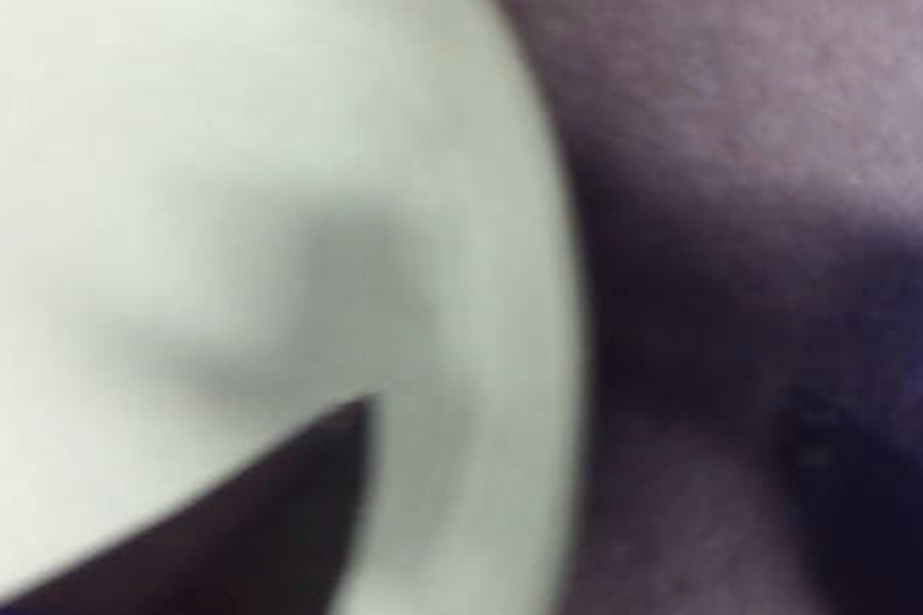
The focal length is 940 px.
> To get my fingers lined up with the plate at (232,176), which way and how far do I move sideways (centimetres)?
6.2 cm to the left
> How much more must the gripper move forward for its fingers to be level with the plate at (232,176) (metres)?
Approx. 0.048 m
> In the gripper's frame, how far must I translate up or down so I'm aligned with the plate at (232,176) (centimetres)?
2.1 cm up
